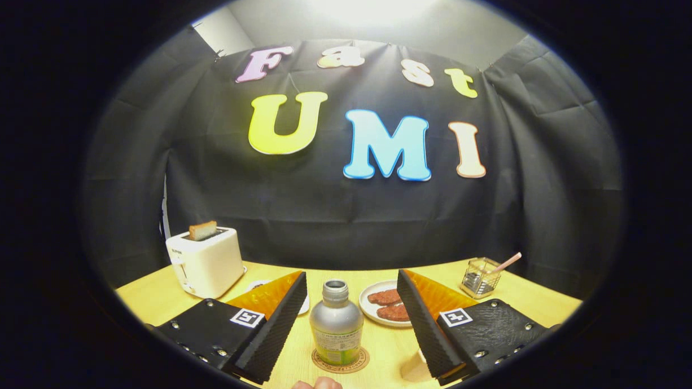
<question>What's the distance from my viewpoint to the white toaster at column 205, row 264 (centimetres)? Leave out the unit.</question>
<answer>27.6</answer>
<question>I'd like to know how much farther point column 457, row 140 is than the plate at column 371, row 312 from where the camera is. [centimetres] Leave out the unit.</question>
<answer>38.3</answer>
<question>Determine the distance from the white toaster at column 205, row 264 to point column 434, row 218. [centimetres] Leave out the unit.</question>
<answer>74.6</answer>
